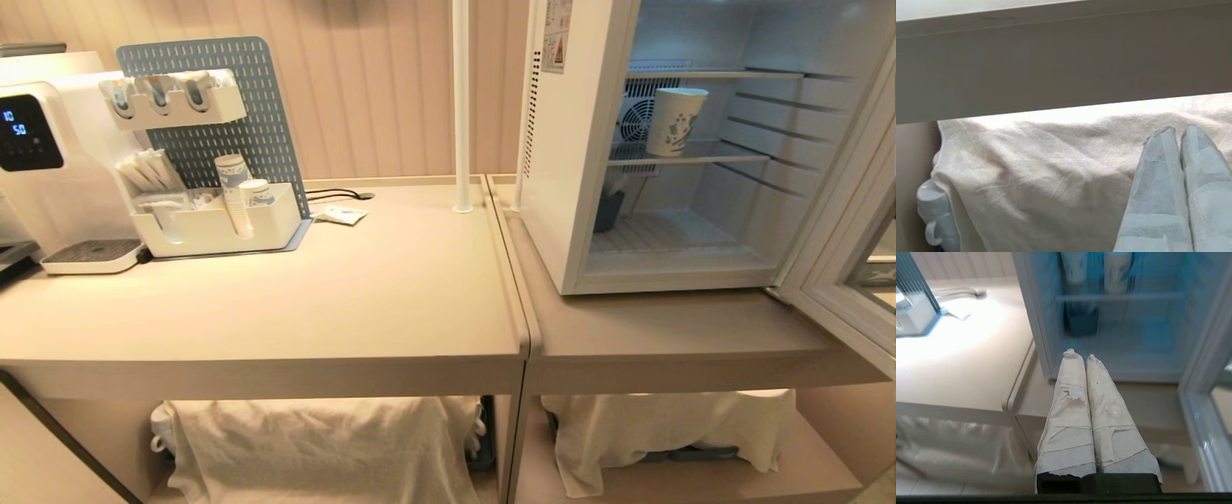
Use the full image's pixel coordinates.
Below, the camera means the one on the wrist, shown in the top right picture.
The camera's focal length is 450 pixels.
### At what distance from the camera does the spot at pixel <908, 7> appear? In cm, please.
42 cm

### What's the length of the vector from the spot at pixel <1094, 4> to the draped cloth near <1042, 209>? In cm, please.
41 cm

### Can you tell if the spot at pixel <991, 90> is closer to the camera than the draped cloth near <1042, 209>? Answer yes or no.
yes

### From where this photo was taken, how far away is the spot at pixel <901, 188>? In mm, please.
719 mm

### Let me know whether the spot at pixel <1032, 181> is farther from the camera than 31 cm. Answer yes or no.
yes

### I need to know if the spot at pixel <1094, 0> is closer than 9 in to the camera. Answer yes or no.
no

